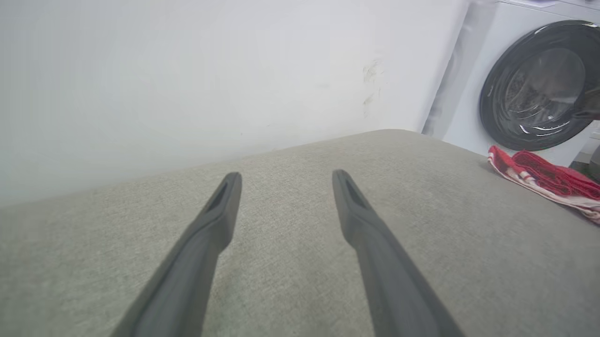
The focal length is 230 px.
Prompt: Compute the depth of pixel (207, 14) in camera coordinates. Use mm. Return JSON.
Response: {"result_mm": 380}

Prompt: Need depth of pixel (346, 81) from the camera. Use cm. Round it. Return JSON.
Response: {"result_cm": 65}

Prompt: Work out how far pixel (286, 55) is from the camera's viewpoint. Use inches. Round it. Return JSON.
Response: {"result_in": 20}

